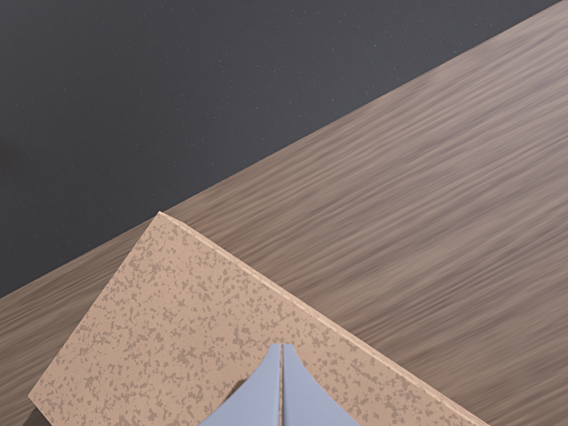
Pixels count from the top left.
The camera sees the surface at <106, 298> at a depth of 14 cm.
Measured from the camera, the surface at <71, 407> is 12 cm away.
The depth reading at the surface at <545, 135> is 15 cm.
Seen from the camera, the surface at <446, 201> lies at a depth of 15 cm.
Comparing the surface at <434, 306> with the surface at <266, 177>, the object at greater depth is the surface at <266, 177>.
